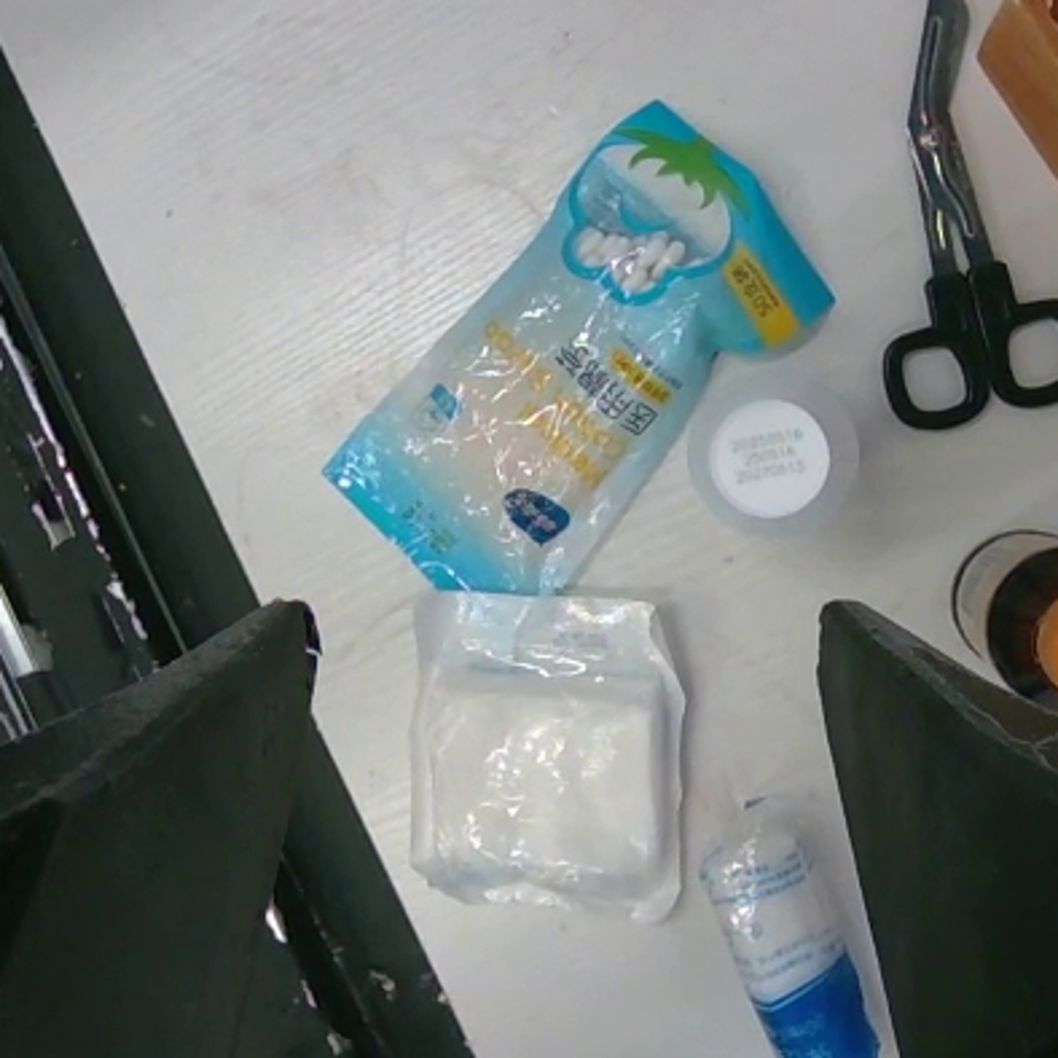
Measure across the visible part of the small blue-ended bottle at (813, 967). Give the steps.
Physical size ≈ 3.4 cm
Opposite edges: (751, 993), (850, 953)
Size in the image = sqrt((850 - 751)^2 + (993 - 953)^2) = 107 px
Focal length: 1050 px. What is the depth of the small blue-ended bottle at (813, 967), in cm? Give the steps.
Distance = focal length * physical size / size in the image = 1050 * 3.4 / 107 = 33.4 cm
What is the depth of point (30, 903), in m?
0.07
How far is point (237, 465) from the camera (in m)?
0.38
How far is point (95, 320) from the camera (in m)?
0.40
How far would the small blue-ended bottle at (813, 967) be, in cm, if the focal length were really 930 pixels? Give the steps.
Distance = focal length * physical size / size in the image = 930 * 3.4 / 107 = 29.6 cm
